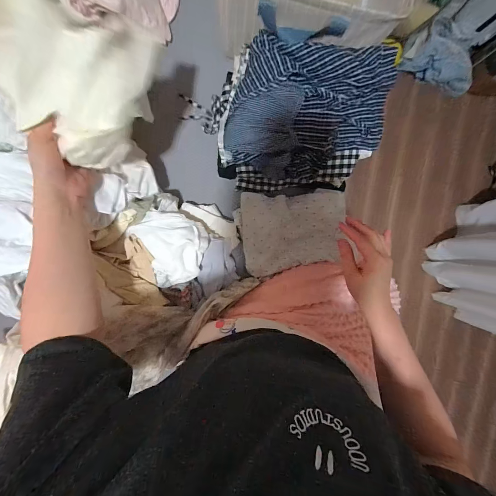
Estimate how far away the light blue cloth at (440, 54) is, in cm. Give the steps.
Opposite edges: (403, 55), (469, 87)
True size ≈ 30.0 cm
Size in pixels = sqrt((469 - 403)^2 + (87 - 55)^2) = 73 px
Focal length ≈ 260 px
Depth = focal length * true size / size in pixels = 260 * 30.0 / 73 = 106.8 cm
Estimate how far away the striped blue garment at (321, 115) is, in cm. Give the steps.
Opposite edges: (227, 107), (385, 105)
True size ≈ 28.4 cm
Size in pixels = sqrt((385 - 227)^2 + (107 - 105)^2) = 158 px
Depth = focal length * true size / size in pixels = 260 * 28.4 / 158 = 46.7 cm
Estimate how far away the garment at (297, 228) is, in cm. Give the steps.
Opposite edges: (239, 220), (344, 220)
True size ≈ 22.9 cm
Size in pixels = 344 - 239 = 105 px
Depth = focal length * true size / size in pixels = 260 * 22.9 / 105 = 56.7 cm
